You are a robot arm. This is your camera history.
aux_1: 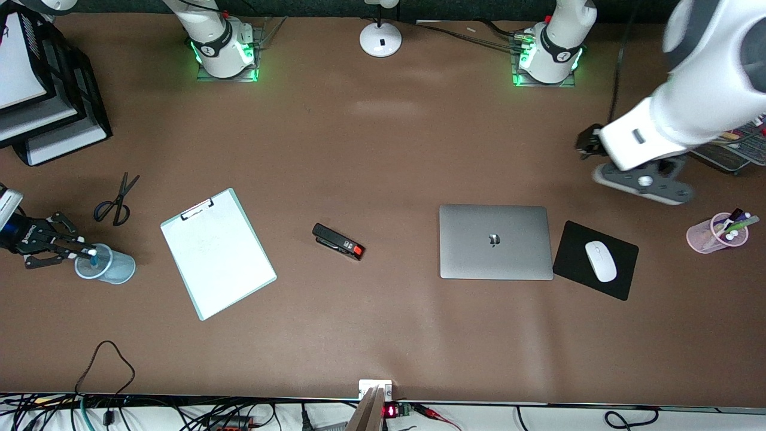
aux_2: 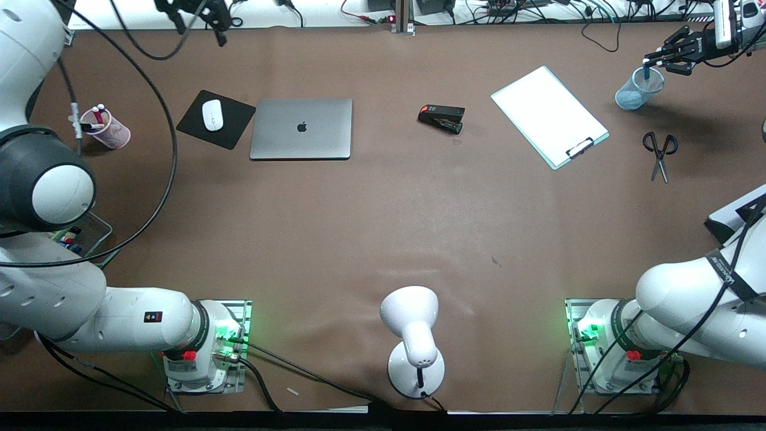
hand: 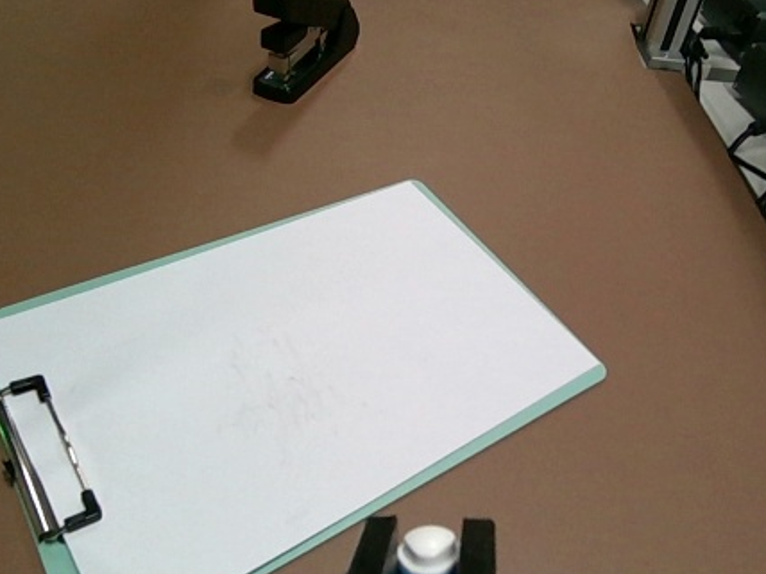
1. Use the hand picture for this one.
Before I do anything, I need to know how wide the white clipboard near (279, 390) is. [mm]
310 millimeters.
